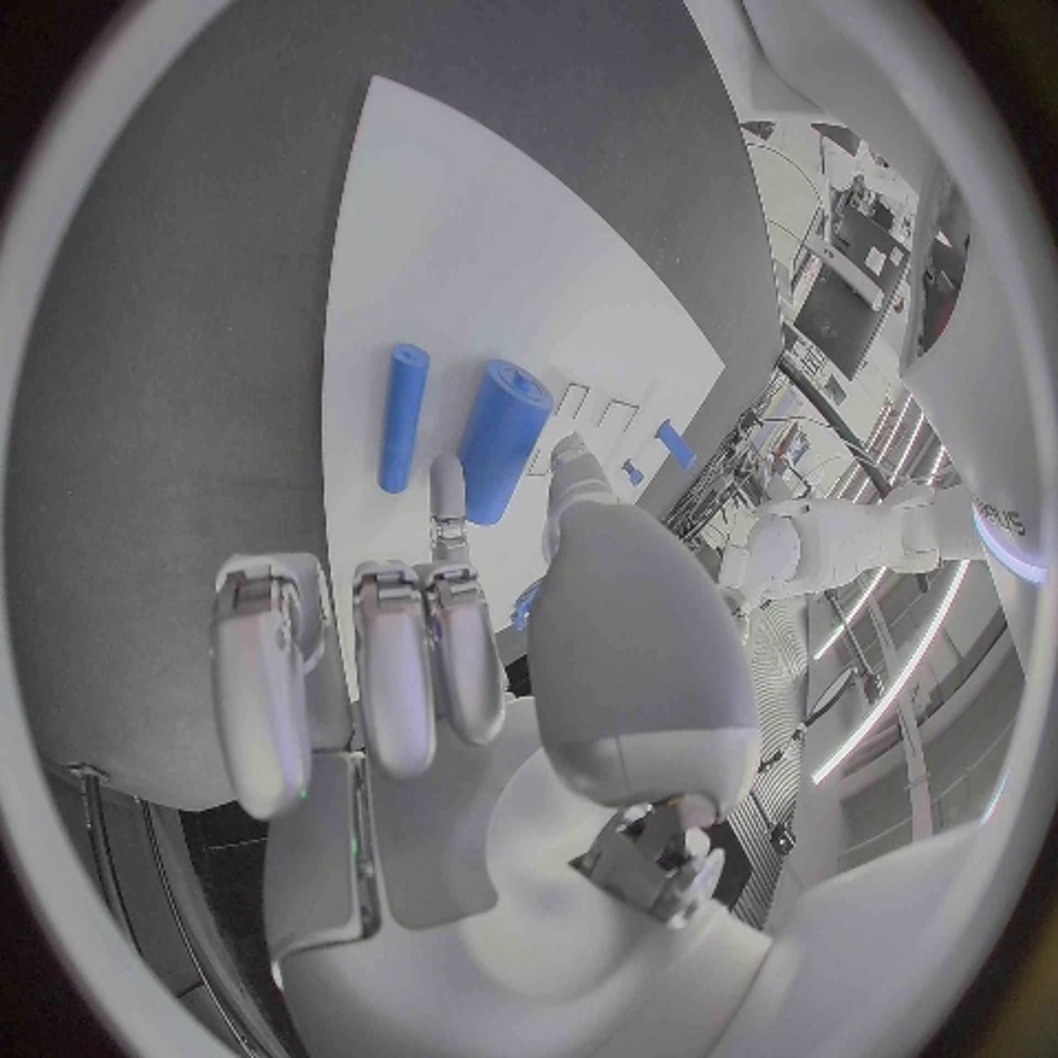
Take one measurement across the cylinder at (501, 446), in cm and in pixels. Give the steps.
True size: about 3.2 cm
Edge pixels: (466, 430), (528, 459)
Apparent size = sqrt((528 - 466)^2 + (459 - 430)^2) = 68 px
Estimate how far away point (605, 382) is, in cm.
18.5
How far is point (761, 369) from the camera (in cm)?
40.7
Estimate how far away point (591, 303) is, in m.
0.137
